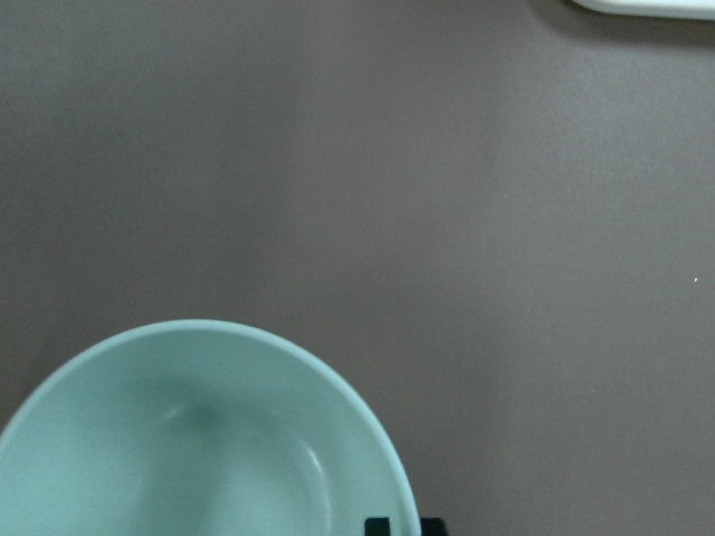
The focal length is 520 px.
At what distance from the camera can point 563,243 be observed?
207mm

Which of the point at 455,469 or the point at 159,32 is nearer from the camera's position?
the point at 455,469

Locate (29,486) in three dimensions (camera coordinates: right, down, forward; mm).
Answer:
(-103, 69, 161)

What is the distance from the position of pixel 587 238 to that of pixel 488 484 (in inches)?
4.05

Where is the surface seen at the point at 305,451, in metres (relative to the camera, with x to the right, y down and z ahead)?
(-0.020, 0.069, 0.191)

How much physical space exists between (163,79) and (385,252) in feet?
0.413

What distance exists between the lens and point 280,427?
0.191 m

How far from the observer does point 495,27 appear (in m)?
0.227

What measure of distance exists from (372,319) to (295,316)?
0.031 meters

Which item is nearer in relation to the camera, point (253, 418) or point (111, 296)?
point (253, 418)

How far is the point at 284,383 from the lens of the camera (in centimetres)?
18.3

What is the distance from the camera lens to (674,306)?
0.658 feet

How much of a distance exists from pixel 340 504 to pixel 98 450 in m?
0.086

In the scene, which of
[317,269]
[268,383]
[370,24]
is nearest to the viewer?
[268,383]

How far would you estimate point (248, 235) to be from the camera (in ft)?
0.701

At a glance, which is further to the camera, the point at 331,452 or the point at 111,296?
the point at 111,296

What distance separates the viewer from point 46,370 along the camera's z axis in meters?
0.207

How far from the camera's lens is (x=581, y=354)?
199 millimetres

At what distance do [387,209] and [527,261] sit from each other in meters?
0.060

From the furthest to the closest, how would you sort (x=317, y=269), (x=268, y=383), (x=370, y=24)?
(x=370, y=24)
(x=317, y=269)
(x=268, y=383)

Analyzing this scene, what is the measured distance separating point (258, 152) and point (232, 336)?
0.089 m

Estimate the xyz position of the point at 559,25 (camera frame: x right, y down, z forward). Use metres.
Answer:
(0.088, -0.106, 0.226)

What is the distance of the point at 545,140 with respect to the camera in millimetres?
216
